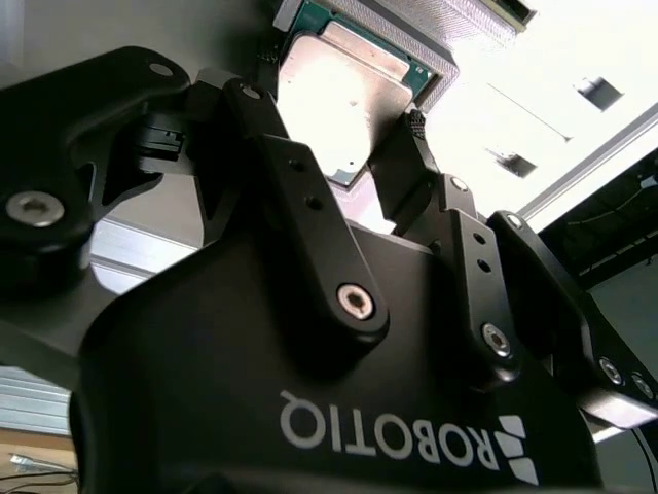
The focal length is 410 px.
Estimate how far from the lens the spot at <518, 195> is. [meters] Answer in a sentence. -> The camera sees the spot at <518, 195> at a depth of 0.190 m.
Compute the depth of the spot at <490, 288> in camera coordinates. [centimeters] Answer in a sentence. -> The camera is separated from the spot at <490, 288> by 9.0 cm.
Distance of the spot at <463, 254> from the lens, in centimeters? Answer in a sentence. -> The distance from the camera to the spot at <463, 254> is 9.5 cm.
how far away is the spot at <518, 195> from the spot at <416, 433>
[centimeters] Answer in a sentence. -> A straight line from the spot at <416, 433> to the spot at <518, 195> would be 15.4 cm long.
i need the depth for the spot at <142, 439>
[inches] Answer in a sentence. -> Relative to the camera, the spot at <142, 439> sits at a depth of 2.1 in.
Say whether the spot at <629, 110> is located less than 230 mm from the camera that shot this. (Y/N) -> Y
